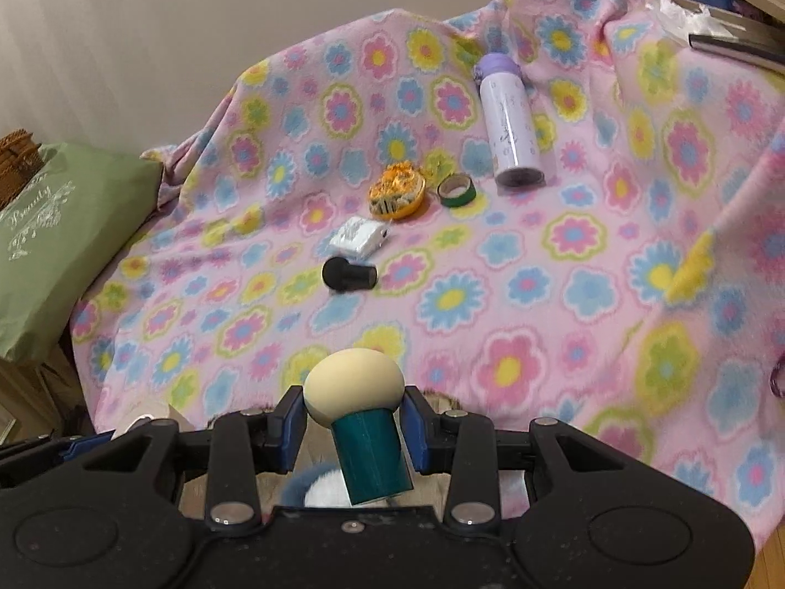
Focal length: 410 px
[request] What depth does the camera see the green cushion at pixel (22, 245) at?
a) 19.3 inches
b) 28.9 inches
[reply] a) 19.3 inches
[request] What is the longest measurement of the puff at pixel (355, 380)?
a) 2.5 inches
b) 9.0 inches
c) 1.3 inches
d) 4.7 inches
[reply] c) 1.3 inches
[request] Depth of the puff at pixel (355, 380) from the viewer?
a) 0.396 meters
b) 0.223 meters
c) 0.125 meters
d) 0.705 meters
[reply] c) 0.125 meters
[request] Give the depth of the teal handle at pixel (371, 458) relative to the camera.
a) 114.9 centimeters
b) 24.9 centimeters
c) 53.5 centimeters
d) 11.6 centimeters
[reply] d) 11.6 centimeters
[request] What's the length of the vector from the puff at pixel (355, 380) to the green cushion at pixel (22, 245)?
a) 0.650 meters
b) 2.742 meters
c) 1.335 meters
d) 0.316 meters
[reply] a) 0.650 meters
